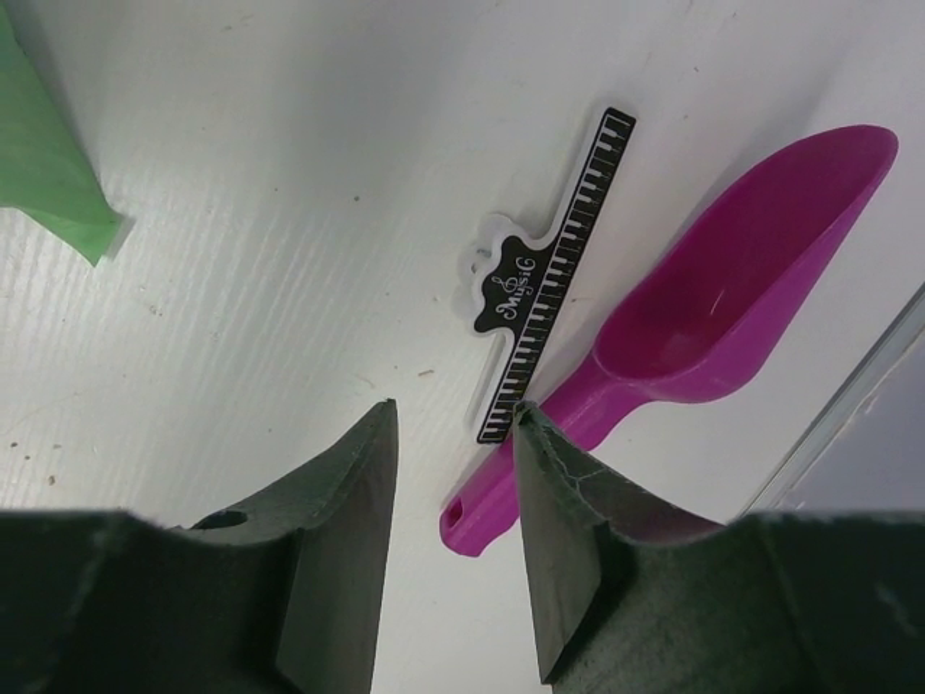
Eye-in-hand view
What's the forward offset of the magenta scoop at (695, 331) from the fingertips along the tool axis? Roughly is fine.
5 cm
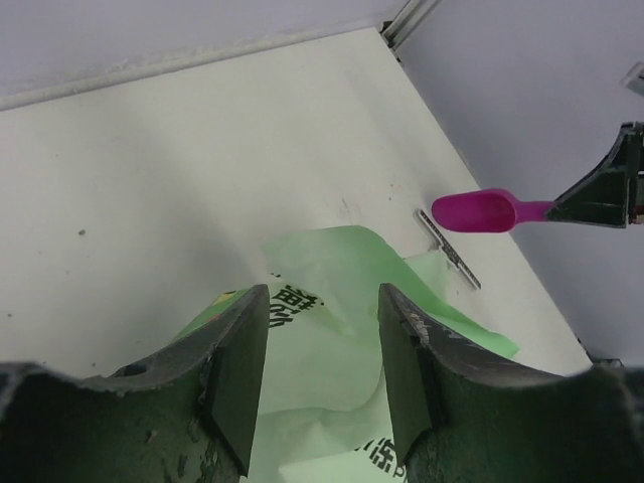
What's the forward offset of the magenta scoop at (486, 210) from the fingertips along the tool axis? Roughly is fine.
28 cm
